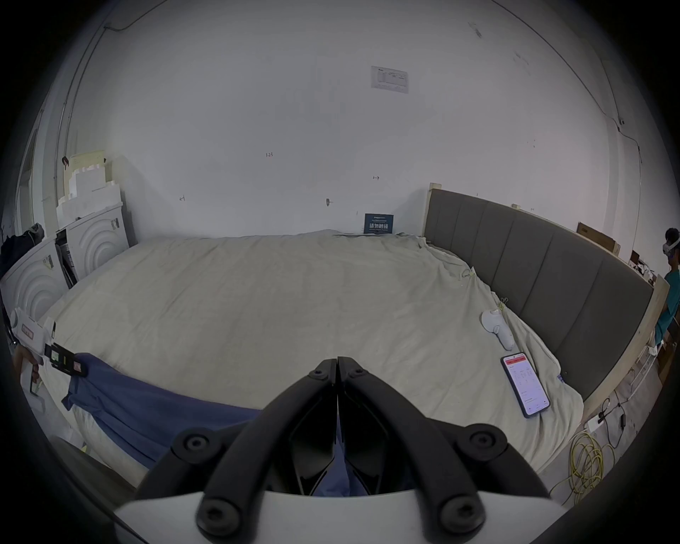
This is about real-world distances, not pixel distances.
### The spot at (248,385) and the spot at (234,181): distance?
1.13 meters.

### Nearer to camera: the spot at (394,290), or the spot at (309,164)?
The spot at (394,290).

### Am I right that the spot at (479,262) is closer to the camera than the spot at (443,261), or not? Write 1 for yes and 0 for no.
1

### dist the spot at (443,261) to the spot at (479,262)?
0.15 meters.

